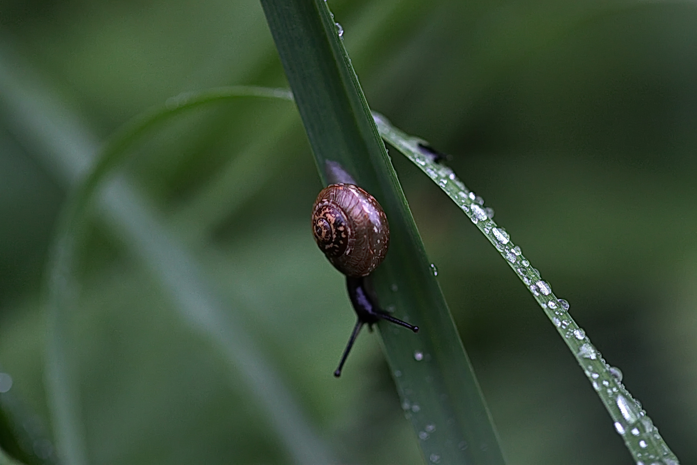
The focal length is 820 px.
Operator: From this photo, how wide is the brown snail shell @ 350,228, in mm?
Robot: Looks like 12 millimeters.
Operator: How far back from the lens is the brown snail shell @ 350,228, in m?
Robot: About 0.103 meters.
